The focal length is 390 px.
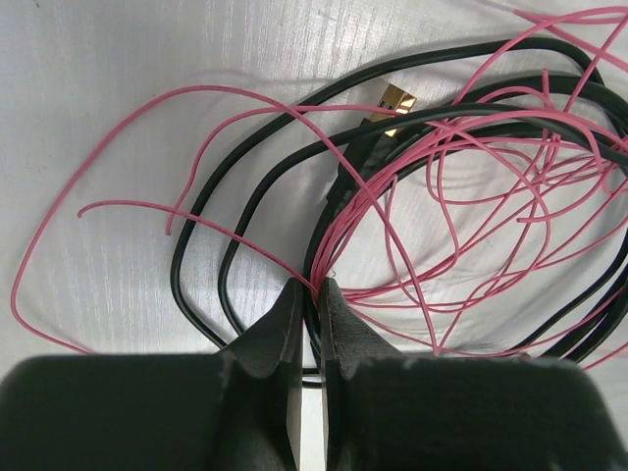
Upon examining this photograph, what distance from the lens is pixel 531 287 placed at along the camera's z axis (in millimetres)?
180

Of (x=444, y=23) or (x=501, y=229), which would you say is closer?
(x=444, y=23)

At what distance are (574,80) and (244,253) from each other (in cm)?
12.3

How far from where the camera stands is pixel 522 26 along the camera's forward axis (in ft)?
0.36

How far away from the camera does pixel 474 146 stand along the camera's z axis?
0.402ft

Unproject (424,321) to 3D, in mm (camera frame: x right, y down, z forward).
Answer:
(56, 34, 179)

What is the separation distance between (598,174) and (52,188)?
189 millimetres

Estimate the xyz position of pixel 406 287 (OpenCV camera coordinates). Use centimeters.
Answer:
(4.3, 1.6, 16.3)

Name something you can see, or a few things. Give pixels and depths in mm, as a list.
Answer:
- gold-tipped plug (394,101): 114 mm

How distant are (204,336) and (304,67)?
0.366ft

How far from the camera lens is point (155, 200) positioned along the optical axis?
0.12m

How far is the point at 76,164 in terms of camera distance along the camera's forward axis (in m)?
0.11

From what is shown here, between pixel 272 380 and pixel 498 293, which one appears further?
pixel 498 293

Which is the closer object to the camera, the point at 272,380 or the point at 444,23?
the point at 272,380

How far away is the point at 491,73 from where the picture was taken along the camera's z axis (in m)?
0.12

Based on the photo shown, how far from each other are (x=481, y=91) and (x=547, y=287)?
113 mm

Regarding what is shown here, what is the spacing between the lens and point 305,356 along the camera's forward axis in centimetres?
17.9

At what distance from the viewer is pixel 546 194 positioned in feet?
0.48
